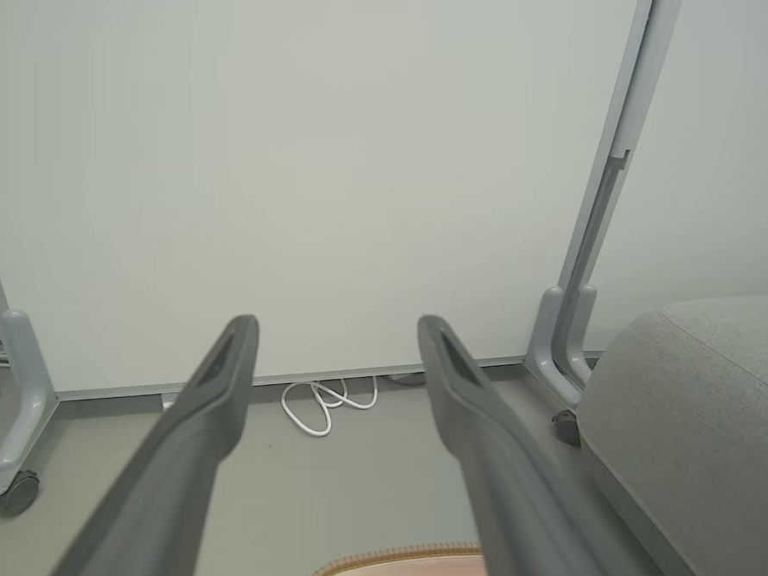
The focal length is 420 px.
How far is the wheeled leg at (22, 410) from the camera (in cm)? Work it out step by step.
Actual size ~ 27.2 cm
Endpoints: (9, 514), (33, 331)
Size in the image = sqrt((33 - 9)**2 + (514 - 331)**2) = 185 px
Depth = focal length * actual size / size in the image = 420 * 27.2 / 185 = 61.8 cm
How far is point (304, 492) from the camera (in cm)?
66.6
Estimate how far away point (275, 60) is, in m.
0.559
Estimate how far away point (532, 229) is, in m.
0.760
